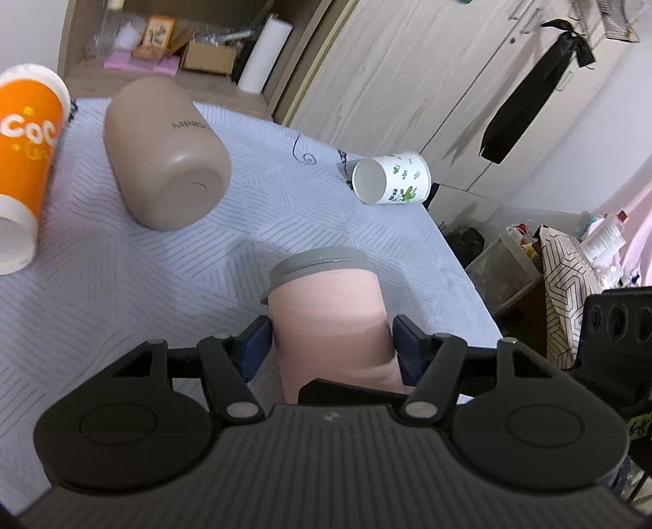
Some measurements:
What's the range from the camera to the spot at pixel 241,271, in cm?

20.1 centimeters

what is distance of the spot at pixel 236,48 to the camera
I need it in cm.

56.9 centimeters

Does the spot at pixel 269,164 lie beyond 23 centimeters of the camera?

yes

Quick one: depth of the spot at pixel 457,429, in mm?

51 millimeters

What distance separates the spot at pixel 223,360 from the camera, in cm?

8.4 centimeters

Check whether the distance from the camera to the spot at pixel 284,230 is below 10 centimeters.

no

